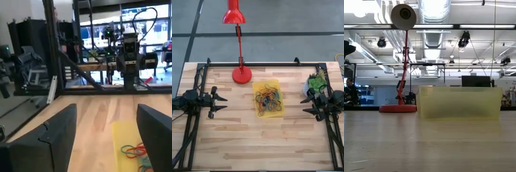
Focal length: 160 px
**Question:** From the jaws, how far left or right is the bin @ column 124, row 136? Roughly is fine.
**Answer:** right 64mm

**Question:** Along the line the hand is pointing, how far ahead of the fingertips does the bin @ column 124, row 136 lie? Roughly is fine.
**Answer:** 227mm

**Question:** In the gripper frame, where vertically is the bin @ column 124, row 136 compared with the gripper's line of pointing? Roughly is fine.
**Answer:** down 201mm

